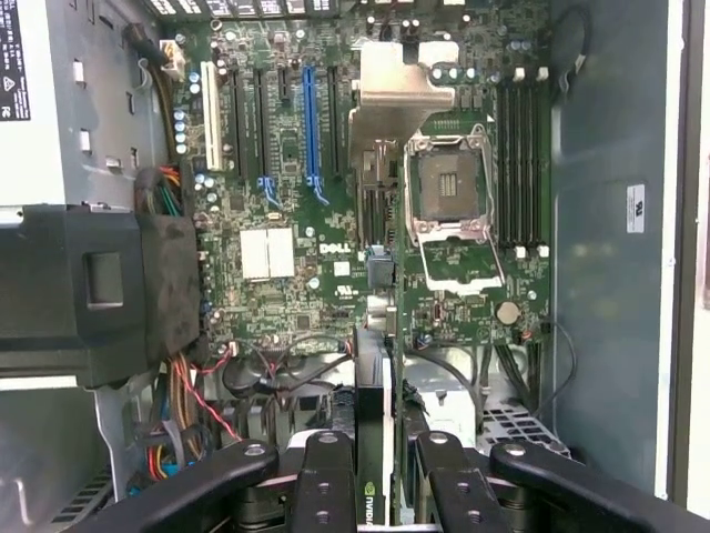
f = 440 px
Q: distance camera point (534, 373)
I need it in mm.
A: 410
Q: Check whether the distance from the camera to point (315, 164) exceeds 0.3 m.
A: yes
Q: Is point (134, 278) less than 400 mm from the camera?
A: yes
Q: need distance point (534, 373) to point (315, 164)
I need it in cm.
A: 27.8
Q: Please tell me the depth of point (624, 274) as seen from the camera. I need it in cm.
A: 28.4
